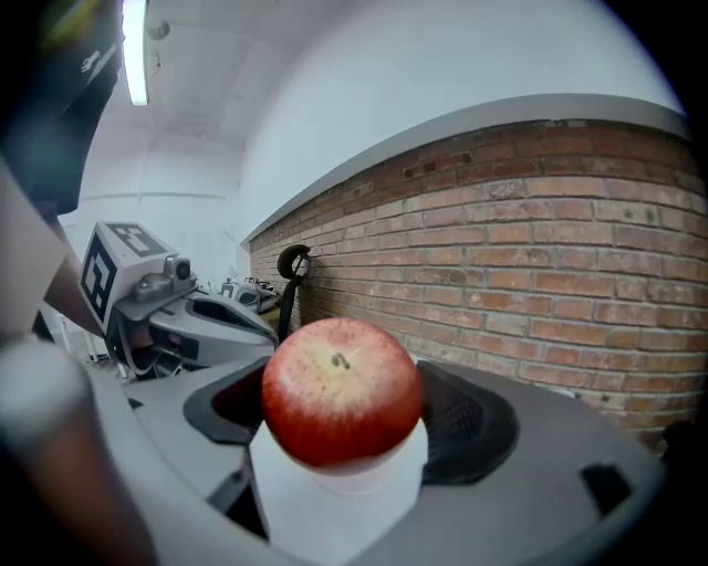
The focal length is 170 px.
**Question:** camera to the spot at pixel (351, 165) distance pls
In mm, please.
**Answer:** 535mm

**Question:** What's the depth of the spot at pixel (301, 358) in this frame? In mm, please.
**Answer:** 67mm

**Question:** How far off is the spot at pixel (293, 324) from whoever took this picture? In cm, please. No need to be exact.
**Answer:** 118cm

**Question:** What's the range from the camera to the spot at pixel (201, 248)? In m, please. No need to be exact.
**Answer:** 1.71m

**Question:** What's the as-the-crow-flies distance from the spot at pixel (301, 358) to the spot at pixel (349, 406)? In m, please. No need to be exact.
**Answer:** 0.03m

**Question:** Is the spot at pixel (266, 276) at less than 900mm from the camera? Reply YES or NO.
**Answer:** NO

